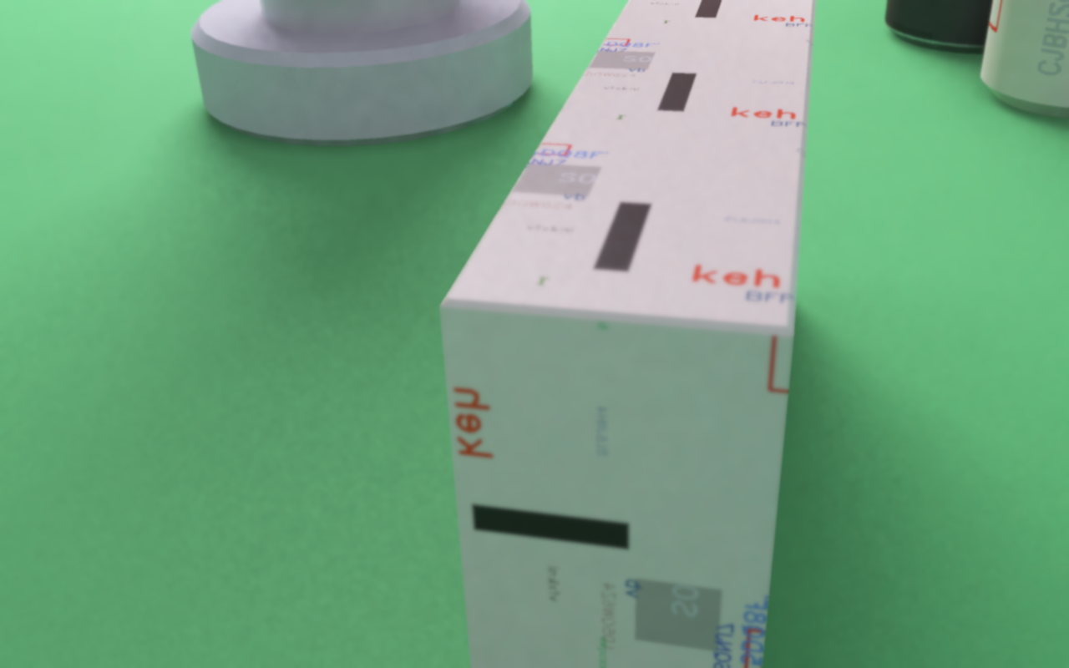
Prompt: What's the distance to pixel [590, 13] from the camera position? Use centimeters. Roughly is fine. Write numbers in words.
Response: fifty-seven centimetres

Prompt: Pixel [456, 599] and pixel [523, 547]: which of them is farther from the lens?
Response: pixel [456, 599]

Prompt: Say the depth of pixel [529, 347]. Use centimeters. Roughly is fine. Write numbers in words.
Response: thirteen centimetres

Prompt: Tell me the distance from the viewpoint to pixel [732, 619]. Use centimeters. Roughly is fine. Write numbers in words.
Response: fourteen centimetres

